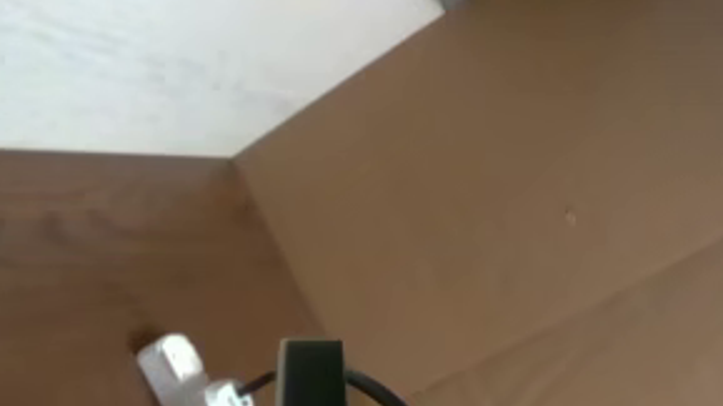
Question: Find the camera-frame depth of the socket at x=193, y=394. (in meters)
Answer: Looks like 0.704 meters.

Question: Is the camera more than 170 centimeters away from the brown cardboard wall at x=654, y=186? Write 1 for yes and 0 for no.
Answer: 0

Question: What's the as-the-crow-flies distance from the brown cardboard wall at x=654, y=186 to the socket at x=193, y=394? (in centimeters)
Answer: ~60.4 centimeters

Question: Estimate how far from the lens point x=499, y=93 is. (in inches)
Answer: 41.2 inches from the camera.

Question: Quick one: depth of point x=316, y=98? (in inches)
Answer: Somewhere near 44.2 inches.

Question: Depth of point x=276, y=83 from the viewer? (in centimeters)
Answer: I'd say 97.7 centimeters.

